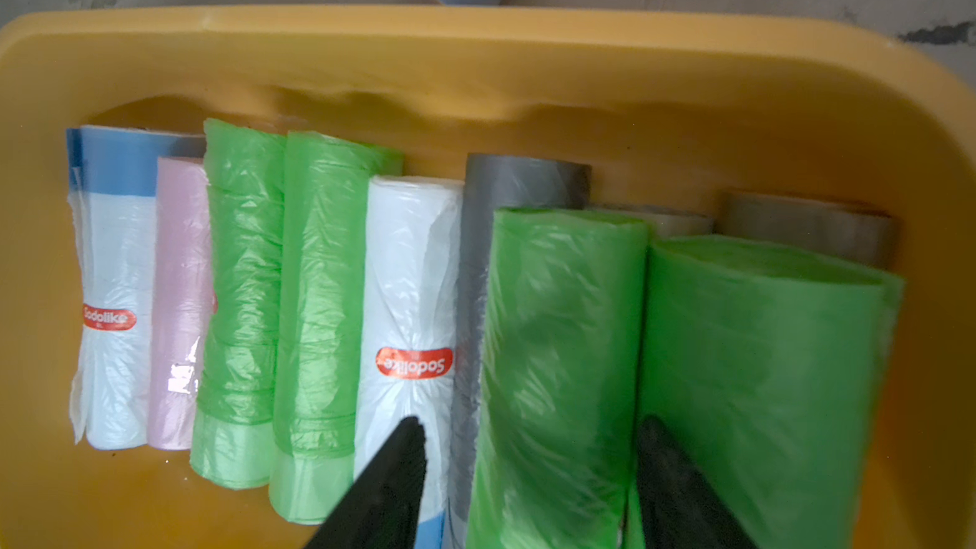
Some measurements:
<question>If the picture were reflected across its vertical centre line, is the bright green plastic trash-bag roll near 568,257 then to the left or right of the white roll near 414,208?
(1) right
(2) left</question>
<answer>(2)</answer>
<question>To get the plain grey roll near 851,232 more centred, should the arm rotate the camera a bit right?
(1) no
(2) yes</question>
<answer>(2)</answer>
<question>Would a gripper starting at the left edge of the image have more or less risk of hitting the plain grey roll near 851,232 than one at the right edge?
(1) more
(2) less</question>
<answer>(2)</answer>
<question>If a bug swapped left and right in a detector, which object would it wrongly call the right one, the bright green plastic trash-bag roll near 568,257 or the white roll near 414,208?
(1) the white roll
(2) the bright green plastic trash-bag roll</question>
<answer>(1)</answer>
